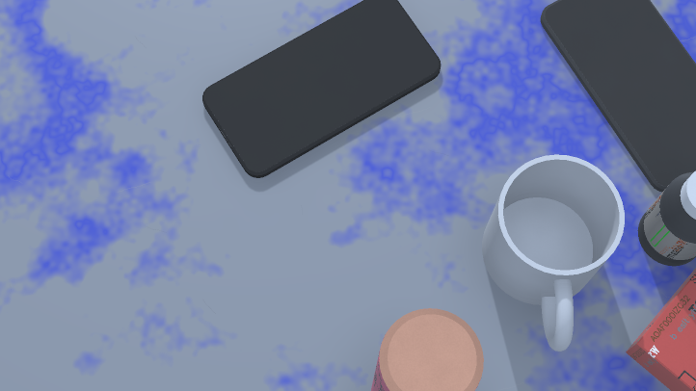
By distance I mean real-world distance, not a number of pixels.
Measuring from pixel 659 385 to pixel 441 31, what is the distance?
0.272 meters

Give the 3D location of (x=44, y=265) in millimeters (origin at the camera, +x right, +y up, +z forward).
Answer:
(-192, -44, 743)

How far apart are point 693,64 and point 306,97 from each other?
0.259 metres

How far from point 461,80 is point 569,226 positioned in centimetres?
12.2

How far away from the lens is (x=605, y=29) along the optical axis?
31.20 inches

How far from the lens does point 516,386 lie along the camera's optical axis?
0.724 meters

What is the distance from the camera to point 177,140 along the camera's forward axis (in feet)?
2.531

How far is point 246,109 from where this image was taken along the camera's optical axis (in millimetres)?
770

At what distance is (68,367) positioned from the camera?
0.723 meters

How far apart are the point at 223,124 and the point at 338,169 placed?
0.081 meters

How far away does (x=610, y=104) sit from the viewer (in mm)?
775

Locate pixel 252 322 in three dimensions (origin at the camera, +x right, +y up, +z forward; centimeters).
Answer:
(-6.0, -7.9, 73.4)

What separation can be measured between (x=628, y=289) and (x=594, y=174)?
0.094 meters

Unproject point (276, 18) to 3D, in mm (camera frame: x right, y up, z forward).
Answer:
(-49, 120, 800)

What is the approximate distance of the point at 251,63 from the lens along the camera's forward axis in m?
0.782

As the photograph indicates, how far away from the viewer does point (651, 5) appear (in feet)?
2.621

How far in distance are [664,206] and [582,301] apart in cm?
8.5

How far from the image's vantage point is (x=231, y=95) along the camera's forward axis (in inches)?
30.43
